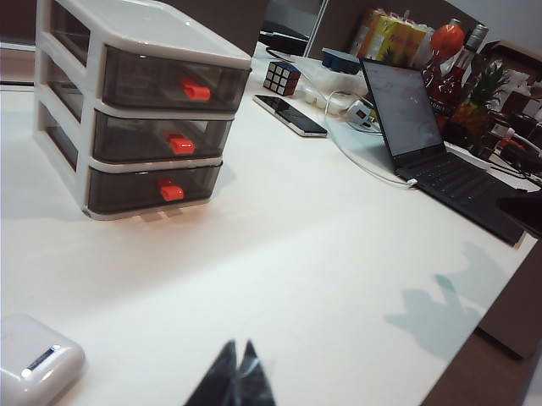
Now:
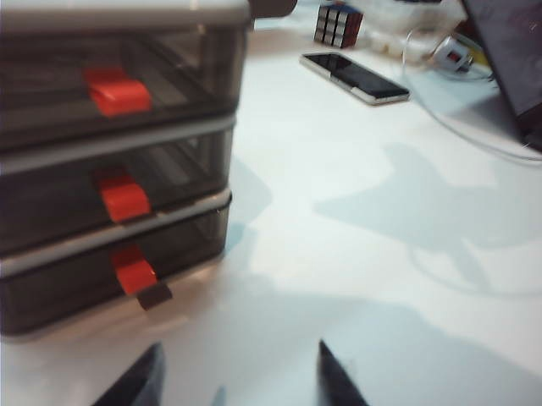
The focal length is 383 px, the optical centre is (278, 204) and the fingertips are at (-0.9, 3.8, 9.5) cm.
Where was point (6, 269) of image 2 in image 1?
[118, 168]
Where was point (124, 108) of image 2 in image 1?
[199, 97]
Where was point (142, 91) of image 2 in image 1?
[207, 91]
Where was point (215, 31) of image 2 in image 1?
[229, 70]
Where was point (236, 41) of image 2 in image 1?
[242, 78]
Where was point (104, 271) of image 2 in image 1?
[153, 188]
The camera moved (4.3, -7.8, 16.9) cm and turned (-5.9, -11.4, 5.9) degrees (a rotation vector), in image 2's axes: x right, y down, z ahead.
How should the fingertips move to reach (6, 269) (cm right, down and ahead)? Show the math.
In image 1: (118, 168)
Lens distortion: small
Corrected for the turn = (118, 168) rotated by (5.9, 11.4, -5.9) degrees = (196, 143)
Disparity in x = 196 − 6 = 190 px
Pixels from centre = 196 − 278 = -82 px
Depth = (focal length × move right − pixels from centre × move ahead) / disparity = (383 × 4.3 − (-82) × 16.9) / 190 = (1646.9 − (-1385.8)) / 190 = 3032.7 / 190 = 16.0 cm
Right of the camera = (x − centre x) × depth / focal length = (6 − 278) × 16.0 / 383 = -11.4 cm
Down from the camera = (y − centre y) × depth / focal length = (269 − 204) × 16.0 / 383 = 2.7 cm
Offset = (right, down, depth) − fingertips = (-11.4, 2.7, 16.0) − (-0.9, 3.8, 9.5) = (-10.5, -1.1, 6.5) cm
Is that point where the fingertips would close? no
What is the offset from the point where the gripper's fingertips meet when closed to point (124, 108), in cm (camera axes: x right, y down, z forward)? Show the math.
In image 1: (199, 97)
Lens distortion: small
Corrected for the turn = (199, 97) rotated by (5.9, 11.4, -5.9) degrees = (262, 61)
Disparity in x = 262 − 124 = 138 px
Pixels from centre = 262 − 278 = -16 px
Depth = (focal length × move right − pixels from centre × move ahead) / disparity = (383 × 4.3 − (-16) × 16.9) / 138 = (1646.9 − (-270.4)) / 138 = 1917.3 / 138 = 13.9 cm
Right of the camera = (x − centre x) × depth / focal length = (124 − 278) × 13.9 / 383 = -5.6 cm
Down from the camera = (y − centre y) × depth / focal length = (108 − 204) × 13.9 / 383 = -3.5 cm
Offset = (right, down, depth) − fingertips = (-5.6, -3.5, 13.9) − (-0.9, 3.8, 9.5) = (-4.7, -7.3, 4.4) cm
Is that point where the fingertips would close? no
